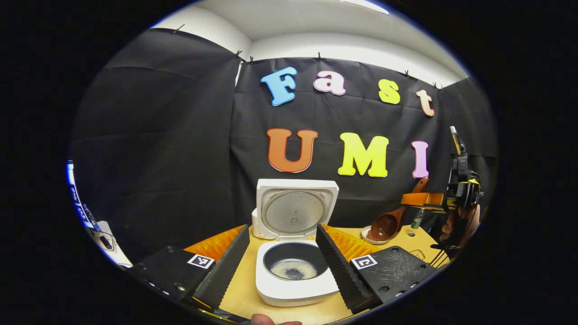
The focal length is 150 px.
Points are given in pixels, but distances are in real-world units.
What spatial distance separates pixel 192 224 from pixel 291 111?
99.5 centimetres

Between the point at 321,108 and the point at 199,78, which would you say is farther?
the point at 321,108

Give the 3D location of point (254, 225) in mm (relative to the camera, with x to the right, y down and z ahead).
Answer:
(-164, 321, 606)

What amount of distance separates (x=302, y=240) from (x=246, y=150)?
706 mm

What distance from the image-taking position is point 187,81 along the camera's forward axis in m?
0.493

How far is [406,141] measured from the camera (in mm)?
703

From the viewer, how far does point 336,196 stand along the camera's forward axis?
1.260 ft

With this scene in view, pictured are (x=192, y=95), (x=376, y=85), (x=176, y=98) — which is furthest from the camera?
(x=376, y=85)

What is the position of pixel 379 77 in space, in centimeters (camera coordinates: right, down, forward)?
(66.9, -73.9, 71.7)

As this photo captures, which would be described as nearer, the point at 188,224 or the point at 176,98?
the point at 176,98

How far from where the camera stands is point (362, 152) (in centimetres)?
81.6

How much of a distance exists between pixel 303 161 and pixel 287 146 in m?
0.151

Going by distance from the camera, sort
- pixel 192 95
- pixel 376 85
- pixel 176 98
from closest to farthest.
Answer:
1. pixel 176 98
2. pixel 192 95
3. pixel 376 85

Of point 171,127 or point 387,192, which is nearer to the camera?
point 171,127

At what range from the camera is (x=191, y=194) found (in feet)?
2.073

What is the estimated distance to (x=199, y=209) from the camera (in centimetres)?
67.4

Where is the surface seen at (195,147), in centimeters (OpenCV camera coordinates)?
(-50.6, -10.5, 65.0)

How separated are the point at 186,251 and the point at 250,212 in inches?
37.79

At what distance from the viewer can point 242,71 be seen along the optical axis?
0.876 metres

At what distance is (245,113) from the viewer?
2.952 feet

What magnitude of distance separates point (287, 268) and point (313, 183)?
1.120 ft

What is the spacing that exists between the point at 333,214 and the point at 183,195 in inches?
34.58

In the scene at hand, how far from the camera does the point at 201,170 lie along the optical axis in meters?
0.697
